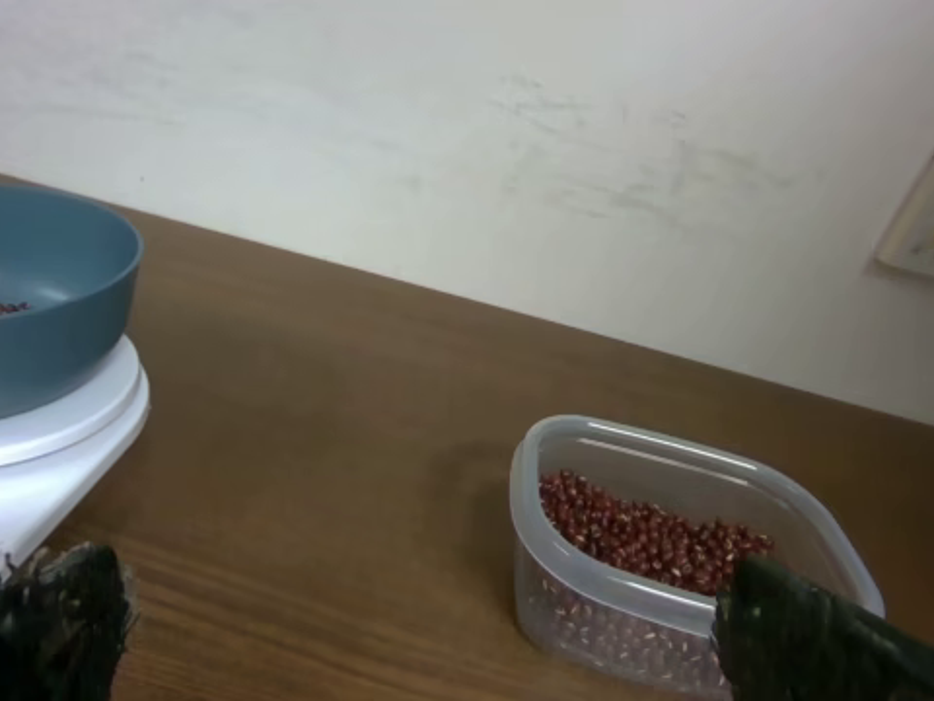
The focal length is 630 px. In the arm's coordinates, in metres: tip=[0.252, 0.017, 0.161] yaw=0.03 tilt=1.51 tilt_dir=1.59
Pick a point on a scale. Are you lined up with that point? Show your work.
Scale: at (8, 439)
Going straight down, the gripper lands: below the image
Offset right in the image ≈ -0.168 m
Offset up in the image ≈ 0.163 m
Image right, in the arm's axes = (cos(yaw), sin(yaw)) = (cos(0.03), sin(0.03)) = (1.000, 0.030)
Image up, in the arm's axes = (-sin(yaw), cos(yaw)) = (-0.030, 1.000)
Move = offset right * image right + offset up * image up = -0.168 * (1.000, 0.030) + 0.163 * (-0.030, 1.000) = (-0.173, 0.158) m
New position = tip + move = (0.252, 0.017) + (-0.173, 0.158) = (0.079, 0.175) m
Length of the move = sqrt((-0.173)^2 + 0.158^2) = 0.234 m
Lined up (within 0.02 m)? 0.234 >= 0.02, so no
